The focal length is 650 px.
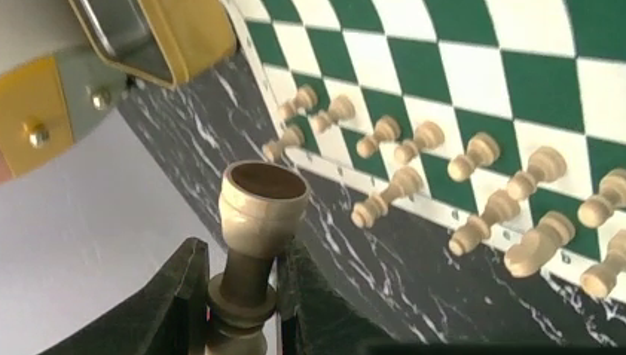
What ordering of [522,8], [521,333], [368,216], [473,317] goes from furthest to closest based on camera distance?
[473,317] → [521,333] → [368,216] → [522,8]

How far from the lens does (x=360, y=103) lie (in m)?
0.41

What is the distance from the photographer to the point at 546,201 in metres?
0.32

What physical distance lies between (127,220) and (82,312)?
0.14m

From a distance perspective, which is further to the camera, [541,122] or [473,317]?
[473,317]

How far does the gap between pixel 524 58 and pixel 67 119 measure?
54.3cm

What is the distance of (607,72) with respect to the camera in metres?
0.25

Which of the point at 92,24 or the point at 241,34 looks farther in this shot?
the point at 92,24

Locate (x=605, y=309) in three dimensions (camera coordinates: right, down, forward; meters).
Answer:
(0.150, 0.068, 0.338)

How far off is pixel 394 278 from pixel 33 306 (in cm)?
56.4

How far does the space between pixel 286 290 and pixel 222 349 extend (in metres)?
0.04

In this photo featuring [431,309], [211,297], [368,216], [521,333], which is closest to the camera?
[211,297]

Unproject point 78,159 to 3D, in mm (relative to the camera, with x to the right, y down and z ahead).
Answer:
(-344, -26, 922)

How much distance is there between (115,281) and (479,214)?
0.65 metres

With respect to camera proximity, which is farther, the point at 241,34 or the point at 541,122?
the point at 241,34

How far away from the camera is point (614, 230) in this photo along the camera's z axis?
0.980ft

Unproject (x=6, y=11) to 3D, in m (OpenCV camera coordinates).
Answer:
(-0.283, -0.154, 0.577)

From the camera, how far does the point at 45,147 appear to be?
70.1 centimetres

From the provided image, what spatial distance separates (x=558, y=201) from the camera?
0.32m

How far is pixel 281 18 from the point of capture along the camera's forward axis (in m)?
0.41

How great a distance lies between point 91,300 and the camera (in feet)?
2.87

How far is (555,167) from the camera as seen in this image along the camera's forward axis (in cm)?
29.7

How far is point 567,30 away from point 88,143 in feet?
2.64
